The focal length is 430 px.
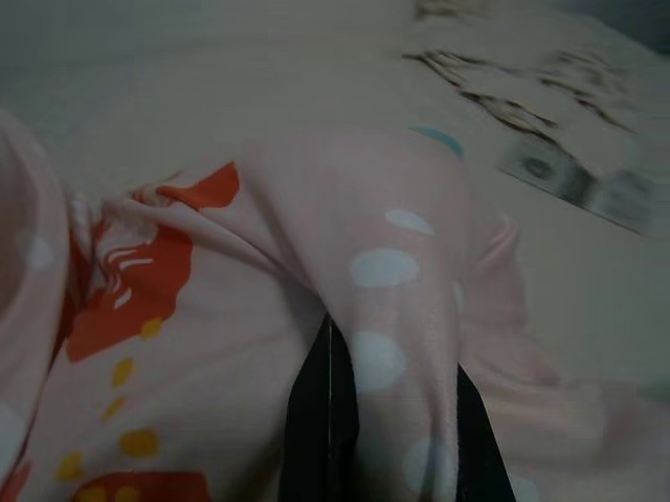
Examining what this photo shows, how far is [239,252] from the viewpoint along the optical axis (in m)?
0.133

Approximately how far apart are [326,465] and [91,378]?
9.3cm

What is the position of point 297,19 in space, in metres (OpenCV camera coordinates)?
(-0.081, -0.512, 0.964)

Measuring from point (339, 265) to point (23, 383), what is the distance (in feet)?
0.405

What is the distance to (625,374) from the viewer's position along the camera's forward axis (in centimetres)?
40.6

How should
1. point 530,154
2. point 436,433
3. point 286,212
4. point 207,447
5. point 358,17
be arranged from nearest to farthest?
point 436,433, point 207,447, point 286,212, point 530,154, point 358,17

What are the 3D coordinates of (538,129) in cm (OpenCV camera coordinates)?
(34.7, -19.7, 72.1)

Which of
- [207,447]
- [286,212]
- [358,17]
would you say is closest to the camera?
[207,447]

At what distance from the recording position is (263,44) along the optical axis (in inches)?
36.90

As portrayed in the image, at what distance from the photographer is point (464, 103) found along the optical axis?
0.788 metres

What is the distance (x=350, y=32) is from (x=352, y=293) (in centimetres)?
101.3

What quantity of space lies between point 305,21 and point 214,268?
980 mm

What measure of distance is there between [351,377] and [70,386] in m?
0.100

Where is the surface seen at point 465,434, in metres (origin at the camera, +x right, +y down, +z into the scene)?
(0.020, 0.029, 0.065)

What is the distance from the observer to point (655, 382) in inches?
15.72

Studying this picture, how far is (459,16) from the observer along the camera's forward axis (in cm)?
96.8

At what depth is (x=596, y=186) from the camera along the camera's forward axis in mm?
639

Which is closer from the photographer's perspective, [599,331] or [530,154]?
[599,331]

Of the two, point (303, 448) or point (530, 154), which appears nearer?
point (303, 448)

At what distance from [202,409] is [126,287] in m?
0.079

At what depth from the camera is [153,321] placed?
13.5 centimetres

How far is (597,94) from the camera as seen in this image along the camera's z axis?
78.6 cm

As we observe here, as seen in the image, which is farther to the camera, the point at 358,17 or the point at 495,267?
the point at 358,17
